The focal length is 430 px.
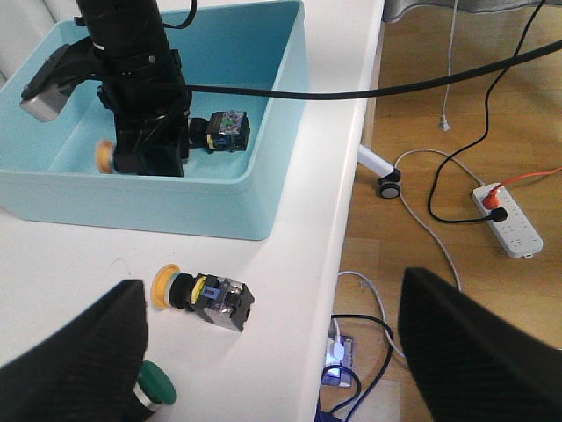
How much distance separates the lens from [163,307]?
0.36m

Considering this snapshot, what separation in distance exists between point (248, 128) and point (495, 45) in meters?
1.50

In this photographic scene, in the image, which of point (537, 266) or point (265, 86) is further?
point (537, 266)

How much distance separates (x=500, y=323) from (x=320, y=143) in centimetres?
38.4

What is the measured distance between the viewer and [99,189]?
1.209 feet

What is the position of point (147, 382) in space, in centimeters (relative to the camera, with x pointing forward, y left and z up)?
(30.7, 9.5, -13.5)

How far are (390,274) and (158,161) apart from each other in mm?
902

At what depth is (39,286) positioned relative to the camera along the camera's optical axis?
424 millimetres

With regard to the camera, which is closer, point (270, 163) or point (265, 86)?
point (270, 163)

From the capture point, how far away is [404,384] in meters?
1.00

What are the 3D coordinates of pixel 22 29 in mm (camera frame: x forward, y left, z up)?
(579, 346, 216)

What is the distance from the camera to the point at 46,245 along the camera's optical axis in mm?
454

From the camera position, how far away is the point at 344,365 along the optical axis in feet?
3.42

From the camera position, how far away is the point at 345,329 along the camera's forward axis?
1.11 m

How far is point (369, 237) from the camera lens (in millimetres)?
1252

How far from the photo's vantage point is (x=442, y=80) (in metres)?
0.33

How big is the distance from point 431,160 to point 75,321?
1.40 m

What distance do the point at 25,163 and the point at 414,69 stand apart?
1.47 metres

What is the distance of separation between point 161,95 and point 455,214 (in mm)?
1065

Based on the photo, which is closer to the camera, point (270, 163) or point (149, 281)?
point (270, 163)

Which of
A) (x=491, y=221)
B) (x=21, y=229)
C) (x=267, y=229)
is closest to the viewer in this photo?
(x=267, y=229)

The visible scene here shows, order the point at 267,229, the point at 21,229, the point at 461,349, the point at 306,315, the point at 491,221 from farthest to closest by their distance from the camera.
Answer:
the point at 491,221 > the point at 21,229 > the point at 267,229 > the point at 306,315 > the point at 461,349

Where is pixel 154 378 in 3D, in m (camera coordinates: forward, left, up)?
(0.314, 0.092, -0.135)
